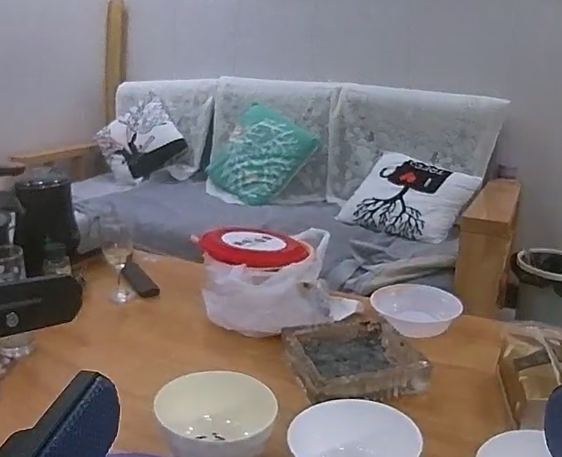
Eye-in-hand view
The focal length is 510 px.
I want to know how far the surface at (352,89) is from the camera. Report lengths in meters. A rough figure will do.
1.9 meters.

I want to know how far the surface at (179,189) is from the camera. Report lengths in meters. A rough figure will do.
2.1 meters.

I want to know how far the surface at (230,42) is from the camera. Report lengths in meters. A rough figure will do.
2.2 meters.

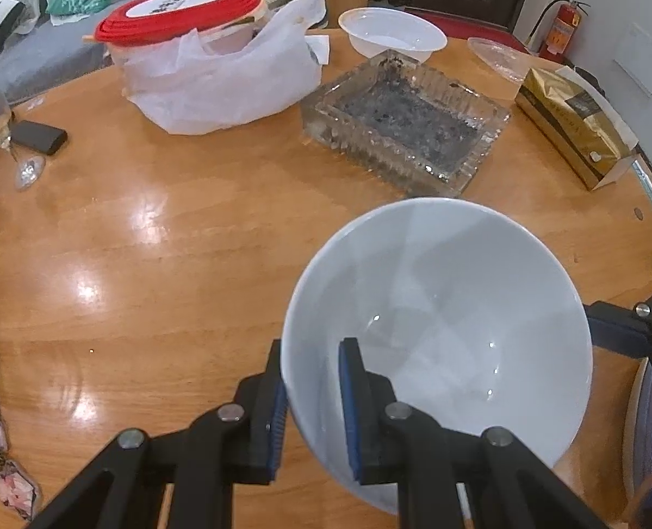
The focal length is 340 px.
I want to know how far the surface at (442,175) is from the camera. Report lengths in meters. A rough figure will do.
0.2 meters.

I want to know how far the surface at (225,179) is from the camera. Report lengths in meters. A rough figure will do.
0.3 meters.

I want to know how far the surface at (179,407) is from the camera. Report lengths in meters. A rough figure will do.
0.2 meters.

